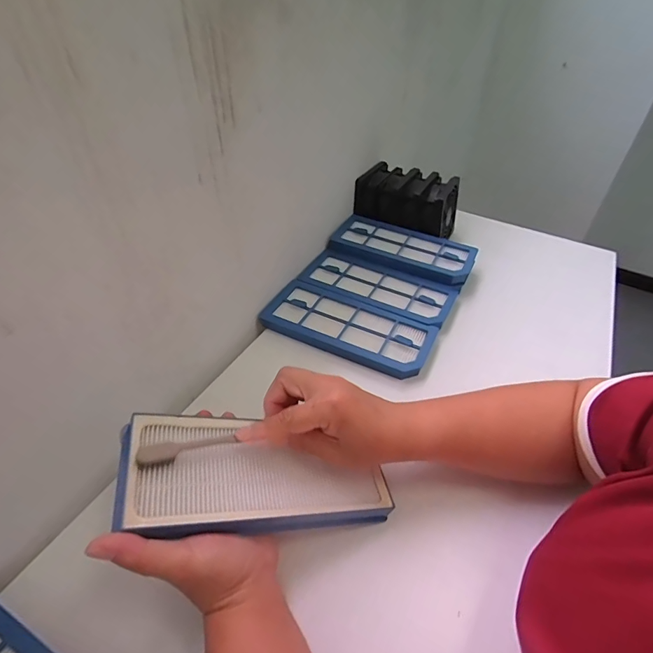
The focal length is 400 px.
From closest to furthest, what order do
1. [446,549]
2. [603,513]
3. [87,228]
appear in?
[603,513]
[87,228]
[446,549]

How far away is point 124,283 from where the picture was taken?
31.7 centimetres

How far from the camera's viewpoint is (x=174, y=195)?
1.077ft

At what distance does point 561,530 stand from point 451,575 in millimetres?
98

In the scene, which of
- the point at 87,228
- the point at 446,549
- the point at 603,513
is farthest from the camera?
the point at 446,549

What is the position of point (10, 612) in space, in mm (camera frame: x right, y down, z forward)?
(-218, 198, 290)

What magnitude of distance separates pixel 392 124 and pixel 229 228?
51.1 cm

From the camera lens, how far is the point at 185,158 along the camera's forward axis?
1.058 ft

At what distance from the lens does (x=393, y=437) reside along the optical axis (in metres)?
0.30

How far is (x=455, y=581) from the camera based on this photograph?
309 mm

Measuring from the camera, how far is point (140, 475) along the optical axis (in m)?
0.27

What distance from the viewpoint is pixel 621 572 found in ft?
0.68

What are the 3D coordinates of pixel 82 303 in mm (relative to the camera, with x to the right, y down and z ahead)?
(-170, -16, 293)

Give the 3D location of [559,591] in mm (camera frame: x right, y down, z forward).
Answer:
(141, 160, 233)

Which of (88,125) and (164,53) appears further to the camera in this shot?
(164,53)

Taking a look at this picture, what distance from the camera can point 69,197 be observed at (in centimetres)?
26.0

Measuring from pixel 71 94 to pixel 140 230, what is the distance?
95 mm

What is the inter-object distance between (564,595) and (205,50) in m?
0.44

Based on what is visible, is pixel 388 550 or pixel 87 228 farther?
pixel 388 550

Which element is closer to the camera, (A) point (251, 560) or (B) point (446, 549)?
(A) point (251, 560)

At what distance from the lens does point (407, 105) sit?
2.307 ft

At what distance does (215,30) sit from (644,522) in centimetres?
43.0

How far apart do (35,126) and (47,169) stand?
0.02 m
